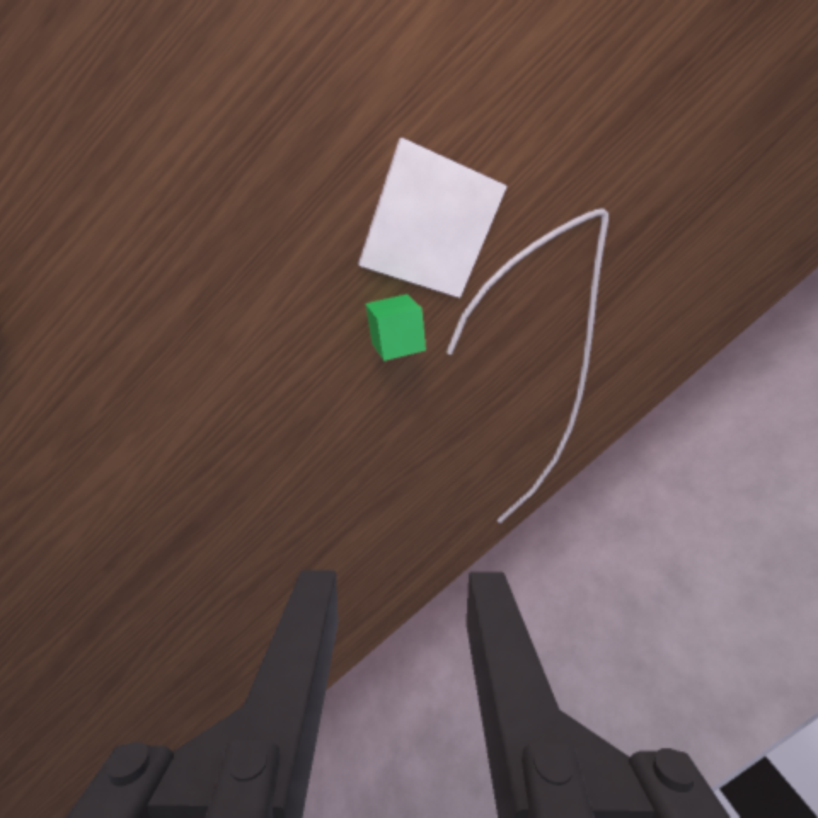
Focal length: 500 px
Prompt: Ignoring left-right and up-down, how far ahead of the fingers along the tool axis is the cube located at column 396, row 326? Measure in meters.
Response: ~0.291 m.

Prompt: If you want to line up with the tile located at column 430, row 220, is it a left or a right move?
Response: Right.

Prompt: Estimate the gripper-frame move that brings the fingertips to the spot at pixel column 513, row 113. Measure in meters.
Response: Right: 0.080 m, up: 0.167 m and forward: 0.322 m.

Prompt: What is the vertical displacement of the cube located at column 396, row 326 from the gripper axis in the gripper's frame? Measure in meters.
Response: Up: 0.016 m.

